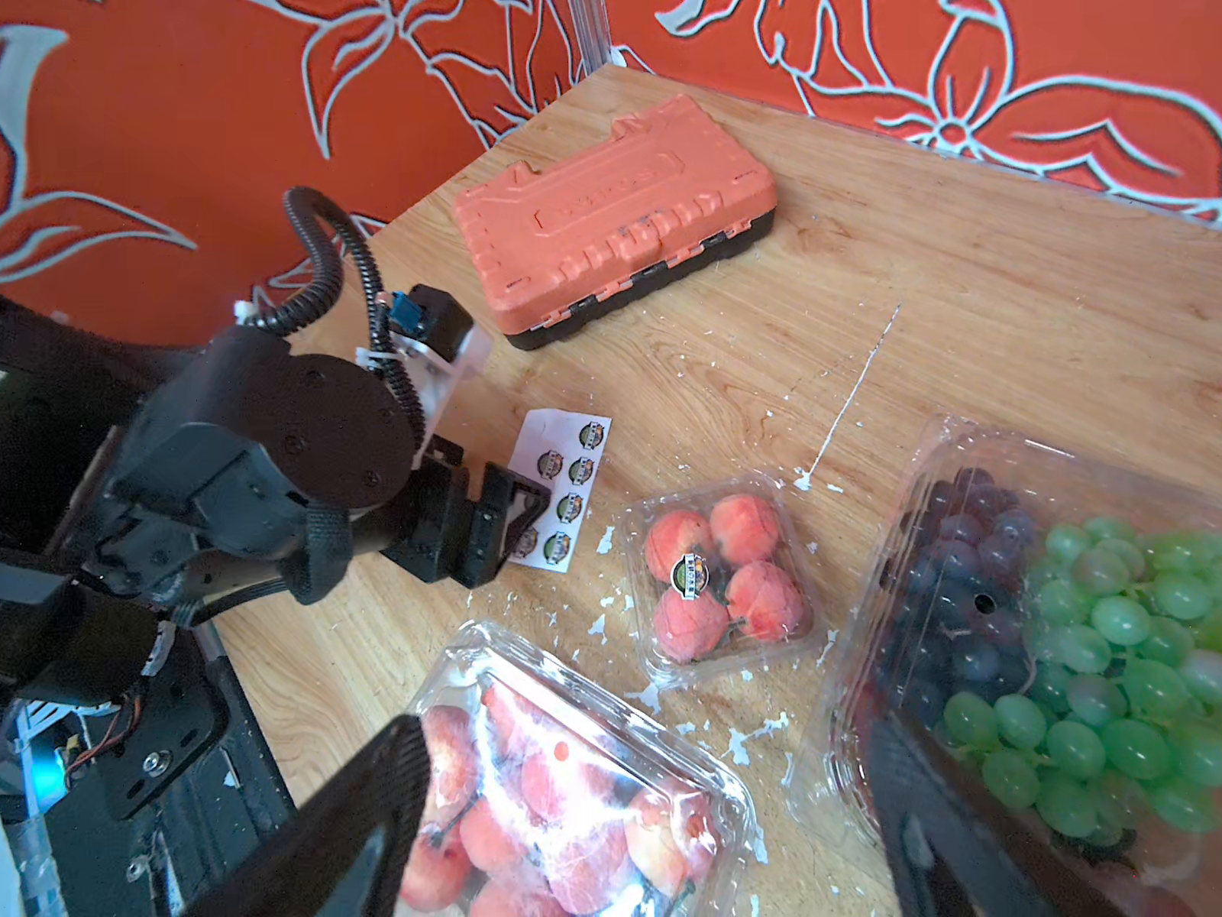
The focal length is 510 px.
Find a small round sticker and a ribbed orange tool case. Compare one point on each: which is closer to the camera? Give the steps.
Small round sticker: at (556, 545), depth ~ 36.2 cm
Ribbed orange tool case: at (582, 234), depth ~ 44.4 cm
Depths: 36.2 < 44.4
Answer: small round sticker
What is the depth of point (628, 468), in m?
0.383
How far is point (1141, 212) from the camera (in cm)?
42.5
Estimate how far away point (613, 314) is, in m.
0.470
